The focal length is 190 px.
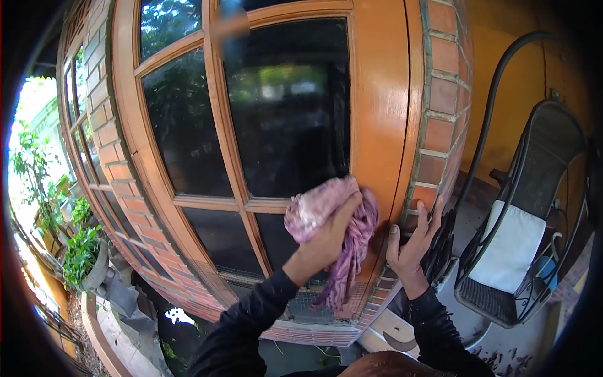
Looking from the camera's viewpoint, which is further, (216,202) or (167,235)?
(167,235)

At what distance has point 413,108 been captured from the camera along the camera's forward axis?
0.773 feet

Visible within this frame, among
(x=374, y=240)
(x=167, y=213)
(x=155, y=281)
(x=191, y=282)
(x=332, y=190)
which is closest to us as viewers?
(x=332, y=190)

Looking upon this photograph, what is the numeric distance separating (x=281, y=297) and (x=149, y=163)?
43.2cm

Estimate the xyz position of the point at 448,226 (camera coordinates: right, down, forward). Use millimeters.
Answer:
(684, 214, 716)

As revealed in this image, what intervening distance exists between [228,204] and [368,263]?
1.164ft

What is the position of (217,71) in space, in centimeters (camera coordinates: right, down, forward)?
(-13.8, -17.5, 24.8)

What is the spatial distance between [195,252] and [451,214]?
3.569ft

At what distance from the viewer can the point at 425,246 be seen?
0.299m

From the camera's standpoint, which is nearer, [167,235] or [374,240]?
[374,240]

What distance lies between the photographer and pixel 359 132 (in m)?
0.273

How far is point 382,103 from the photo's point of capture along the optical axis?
0.243 meters

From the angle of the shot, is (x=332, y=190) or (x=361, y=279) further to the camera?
(x=361, y=279)

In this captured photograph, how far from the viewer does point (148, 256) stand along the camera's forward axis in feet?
2.378

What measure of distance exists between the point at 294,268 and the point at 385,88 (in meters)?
0.334

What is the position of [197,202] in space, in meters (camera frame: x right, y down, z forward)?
(-0.254, 0.049, 0.407)

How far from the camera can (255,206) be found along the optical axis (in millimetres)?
375

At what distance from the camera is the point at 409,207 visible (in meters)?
0.313

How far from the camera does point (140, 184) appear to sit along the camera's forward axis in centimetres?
39.0

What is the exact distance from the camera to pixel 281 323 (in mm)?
767

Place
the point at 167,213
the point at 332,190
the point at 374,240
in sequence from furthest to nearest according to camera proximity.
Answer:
the point at 167,213
the point at 374,240
the point at 332,190

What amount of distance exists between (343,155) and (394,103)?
0.119 metres

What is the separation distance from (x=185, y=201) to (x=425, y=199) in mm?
522
